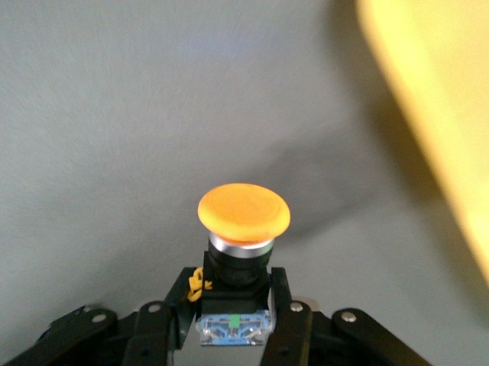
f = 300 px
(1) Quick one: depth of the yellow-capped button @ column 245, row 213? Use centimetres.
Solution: 11.8 centimetres
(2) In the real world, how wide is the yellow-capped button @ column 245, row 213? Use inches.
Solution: 1.5 inches
